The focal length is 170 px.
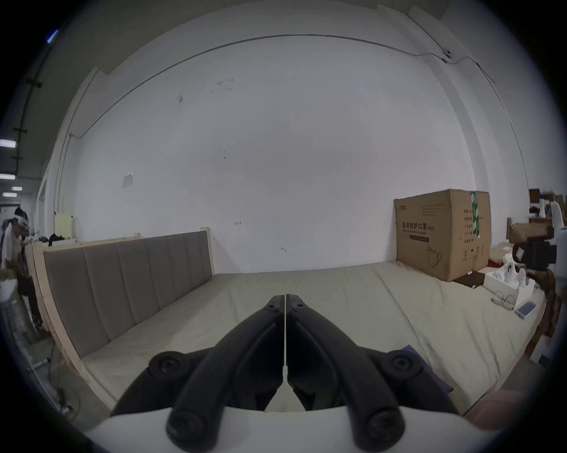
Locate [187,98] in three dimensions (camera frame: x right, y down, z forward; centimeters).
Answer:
(-103.0, -138.9, 124.9)

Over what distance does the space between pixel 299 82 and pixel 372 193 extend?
3.959ft

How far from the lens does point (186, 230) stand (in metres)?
1.290

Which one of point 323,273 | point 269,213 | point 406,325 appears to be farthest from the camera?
point 269,213

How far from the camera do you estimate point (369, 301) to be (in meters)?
0.625

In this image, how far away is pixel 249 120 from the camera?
1.214 metres

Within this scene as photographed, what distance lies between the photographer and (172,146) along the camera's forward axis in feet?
4.186

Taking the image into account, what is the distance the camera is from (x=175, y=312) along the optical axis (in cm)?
60.3

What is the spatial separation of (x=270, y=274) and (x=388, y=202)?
1.072 meters

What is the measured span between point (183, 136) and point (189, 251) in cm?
111.6

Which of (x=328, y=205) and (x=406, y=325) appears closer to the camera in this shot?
(x=406, y=325)

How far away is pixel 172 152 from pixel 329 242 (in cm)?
164.6

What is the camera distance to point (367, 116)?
1135mm

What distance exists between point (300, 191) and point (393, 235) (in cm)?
83.8

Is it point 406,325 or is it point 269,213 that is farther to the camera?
point 269,213

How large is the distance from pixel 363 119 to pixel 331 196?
0.774m

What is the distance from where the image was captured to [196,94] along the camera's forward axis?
1.241 meters

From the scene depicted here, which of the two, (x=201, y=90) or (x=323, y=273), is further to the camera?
(x=201, y=90)

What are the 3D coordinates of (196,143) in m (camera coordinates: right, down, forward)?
(-0.778, -0.753, 1.255)

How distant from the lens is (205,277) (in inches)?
42.62

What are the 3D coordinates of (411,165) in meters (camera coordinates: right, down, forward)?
(1.112, -0.545, 1.124)

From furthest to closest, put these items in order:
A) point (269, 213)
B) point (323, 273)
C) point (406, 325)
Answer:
point (269, 213) > point (323, 273) > point (406, 325)

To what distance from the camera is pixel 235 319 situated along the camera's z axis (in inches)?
22.91
